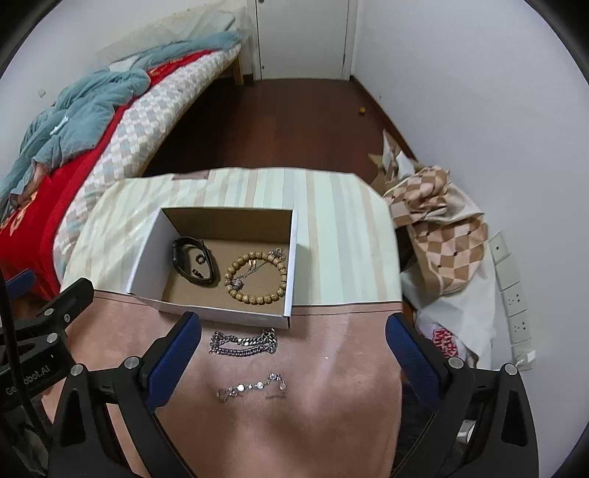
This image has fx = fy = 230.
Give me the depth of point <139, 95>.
Its depth is about 58.3 cm.

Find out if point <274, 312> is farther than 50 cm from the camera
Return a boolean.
false

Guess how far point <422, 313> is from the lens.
It's about 60.2 cm away.

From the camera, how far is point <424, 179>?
Somewhere near 57.5 cm.

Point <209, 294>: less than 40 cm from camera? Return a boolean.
true

